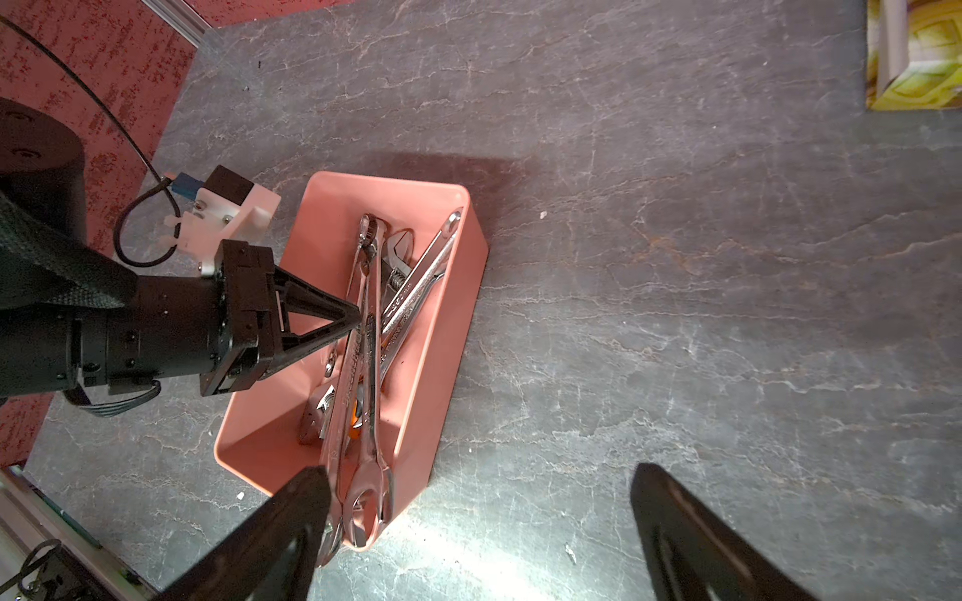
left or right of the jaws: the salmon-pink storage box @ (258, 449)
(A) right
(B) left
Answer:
(B)
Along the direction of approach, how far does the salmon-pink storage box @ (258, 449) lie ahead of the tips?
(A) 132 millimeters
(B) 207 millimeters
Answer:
(A)
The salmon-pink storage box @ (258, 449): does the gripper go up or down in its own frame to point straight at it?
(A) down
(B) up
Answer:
(A)
